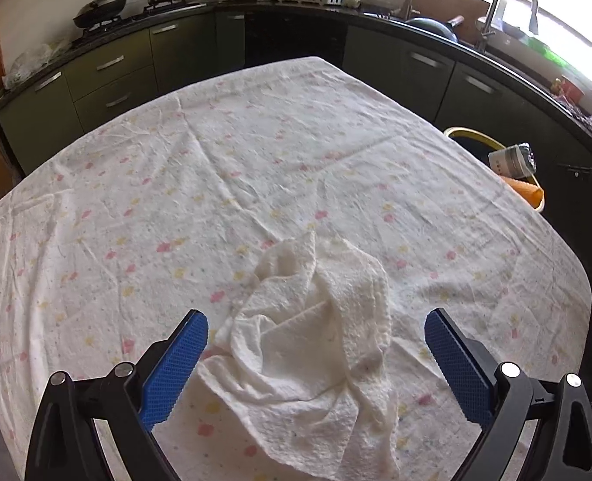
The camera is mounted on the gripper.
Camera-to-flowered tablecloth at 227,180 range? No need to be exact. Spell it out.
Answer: Two hundred twenty-six millimetres
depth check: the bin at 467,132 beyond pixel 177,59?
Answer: Nope
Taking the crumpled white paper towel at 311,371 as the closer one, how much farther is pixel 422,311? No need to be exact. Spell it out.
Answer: Thirty-four millimetres
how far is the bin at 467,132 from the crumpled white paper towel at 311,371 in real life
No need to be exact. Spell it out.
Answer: Five hundred thirty-nine millimetres
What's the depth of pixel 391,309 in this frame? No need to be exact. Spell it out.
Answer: One hundred sixty-one millimetres
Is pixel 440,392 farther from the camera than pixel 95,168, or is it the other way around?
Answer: Pixel 95,168
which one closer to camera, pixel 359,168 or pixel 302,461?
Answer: Pixel 302,461
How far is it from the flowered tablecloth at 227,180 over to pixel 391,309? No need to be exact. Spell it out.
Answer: One hundred sixty-eight millimetres
